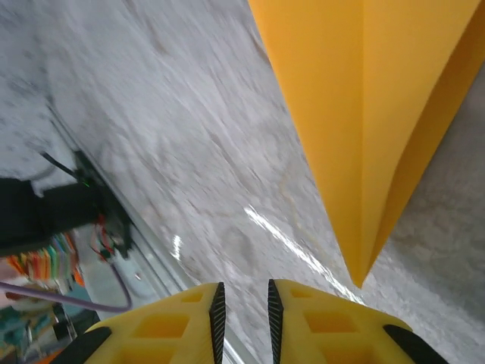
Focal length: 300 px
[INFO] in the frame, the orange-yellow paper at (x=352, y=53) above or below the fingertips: above
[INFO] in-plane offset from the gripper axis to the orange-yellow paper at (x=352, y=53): 3.3 centimeters right / 6.9 centimeters up
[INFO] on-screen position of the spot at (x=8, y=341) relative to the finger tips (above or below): below
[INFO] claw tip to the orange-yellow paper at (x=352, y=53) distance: 8.2 centimeters
